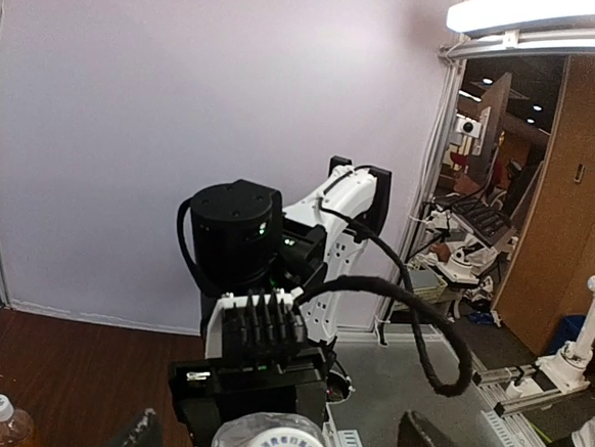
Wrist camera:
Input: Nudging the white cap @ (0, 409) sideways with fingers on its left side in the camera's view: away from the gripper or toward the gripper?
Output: toward the gripper
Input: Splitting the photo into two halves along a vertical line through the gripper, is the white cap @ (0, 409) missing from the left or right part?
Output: right
